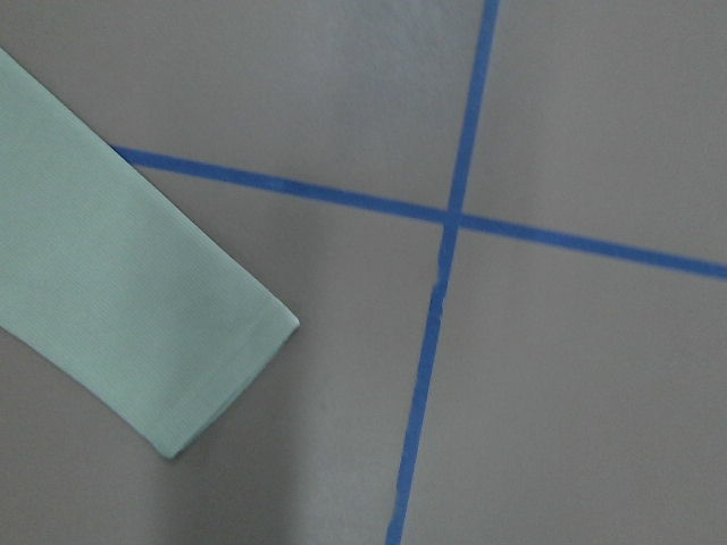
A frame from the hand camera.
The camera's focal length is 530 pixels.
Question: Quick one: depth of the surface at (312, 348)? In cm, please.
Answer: 36.6 centimeters.

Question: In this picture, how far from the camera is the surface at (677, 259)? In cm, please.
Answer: 37.0 centimeters.

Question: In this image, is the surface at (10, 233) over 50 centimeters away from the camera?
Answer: Nope.

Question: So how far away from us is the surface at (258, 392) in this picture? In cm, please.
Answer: 36.5 centimeters.

